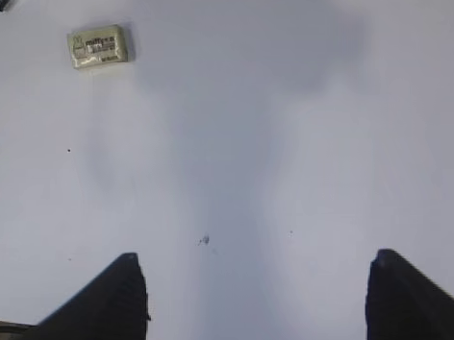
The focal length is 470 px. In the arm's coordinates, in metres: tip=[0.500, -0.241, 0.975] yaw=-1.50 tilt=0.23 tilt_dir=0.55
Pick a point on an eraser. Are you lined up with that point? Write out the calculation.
Eraser: pixel (97, 47)
Going straight down, the gripper lands at: (278, 142)
Gap right in the picture ~ -0.111 m
Gap up in the picture ~ 0.058 m
Picture right, in the arm's axes = (cos(yaw), sin(yaw)) = (cos(-1.50), sin(-1.50)) = (0.071, -0.997)
Picture up, in the arm's axes = (-sin(yaw), cos(yaw)) = (0.997, 0.071)
Move = gap right * picture right + gap up * picture up = -0.111 * (0.071, -0.997) + 0.058 * (0.997, 0.071) = (0.050, 0.115) m
New position = tip + move = (0.500, -0.241) + (0.050, 0.115) = (0.550, -0.126) m
Distance to move = sqrt(0.050**2 + 0.115**2) = 0.125 m
Lined up (within 0.02 m)? 0.125 >= 0.02, so no
